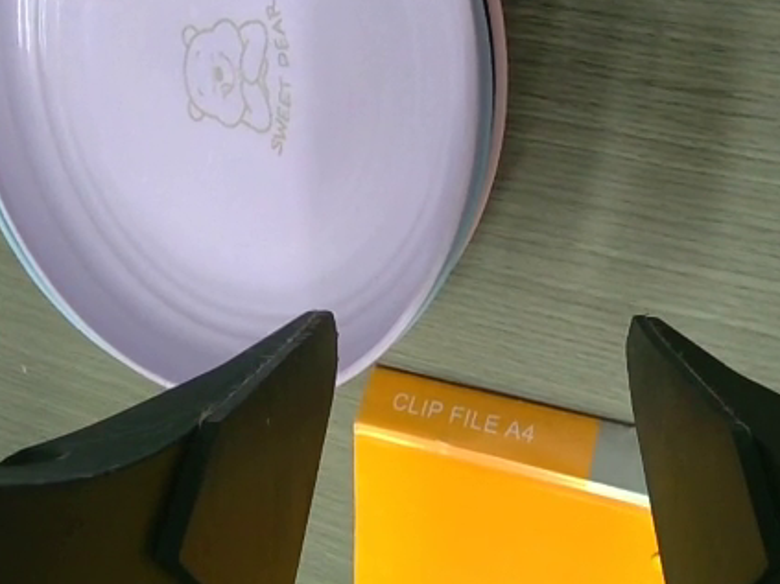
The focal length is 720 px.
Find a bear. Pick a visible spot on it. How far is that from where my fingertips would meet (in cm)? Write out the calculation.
Where the fingertips would meet: pixel (477, 327), depth ≈ 14.9 cm
Bear: pixel (227, 52), depth ≈ 22.8 cm
Ahead = object depth - fingertip depth = 22.8 - 14.9 = 7.9 cm
Right of the fingertips ≈ -8.1 cm
Down from the fingertips ≈ -7.8 cm
Total distance = √(ahead² + right² + down²) = √(7.9² + (-8.1)² + (-7.8)²) = 13.7 cm
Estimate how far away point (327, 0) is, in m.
0.206
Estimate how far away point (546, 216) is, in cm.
22.9
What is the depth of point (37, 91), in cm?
25.2
